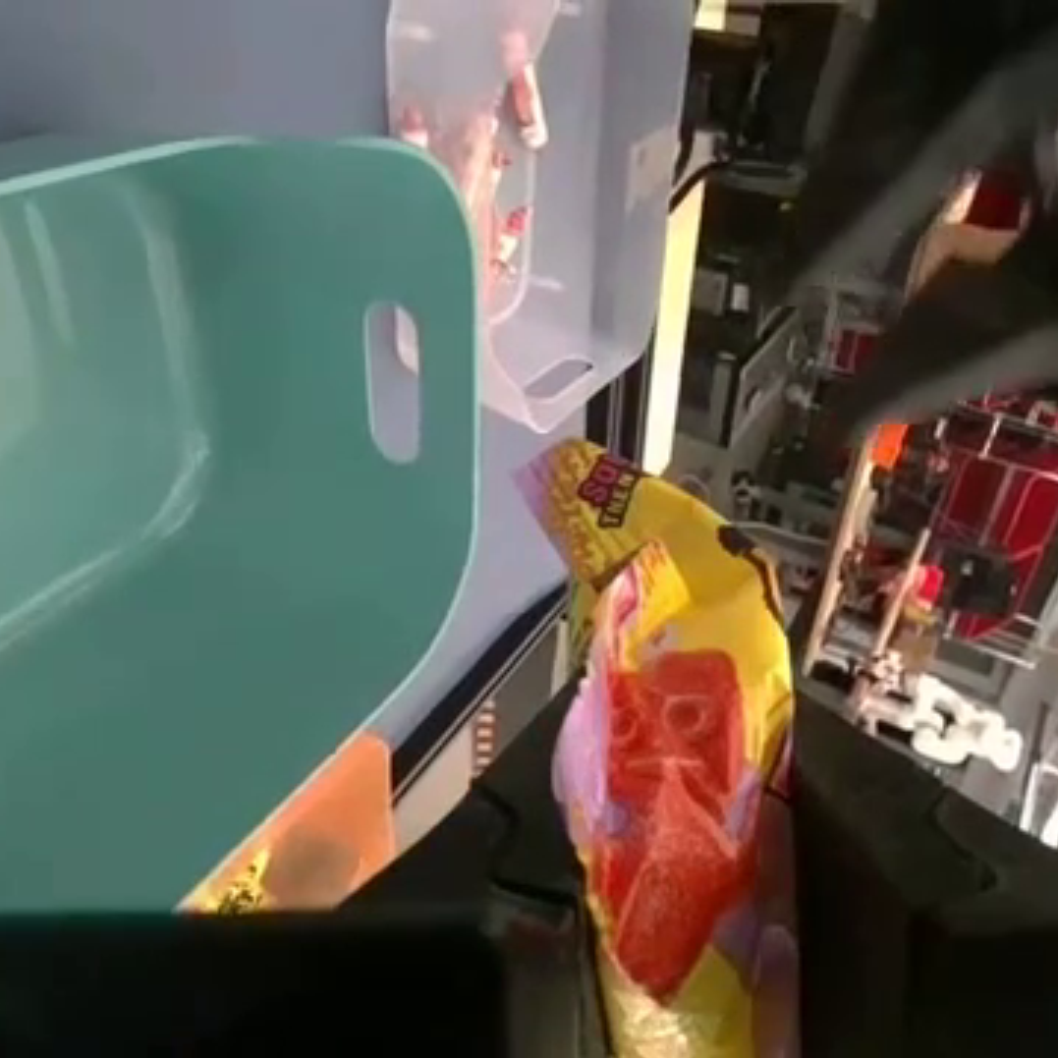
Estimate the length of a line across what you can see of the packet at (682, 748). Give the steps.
Real span ≈ 2.0 cm
Edge pixels: (555, 762), (786, 737)
Span in the image = √((786 - 555)² + (762 - 737)²) = 232 px
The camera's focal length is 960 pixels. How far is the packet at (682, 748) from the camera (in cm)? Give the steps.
Distance from the camera = focal length × real span / span in the image = 960 × 2.0 / 232 = 8.3 cm
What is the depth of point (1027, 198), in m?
0.23
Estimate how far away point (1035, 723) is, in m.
4.73
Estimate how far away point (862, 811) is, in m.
0.07
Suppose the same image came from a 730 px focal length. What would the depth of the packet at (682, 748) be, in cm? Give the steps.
Distance from the camera = focal length × real span / span in the image = 730 × 2.0 / 232 = 6.3 cm
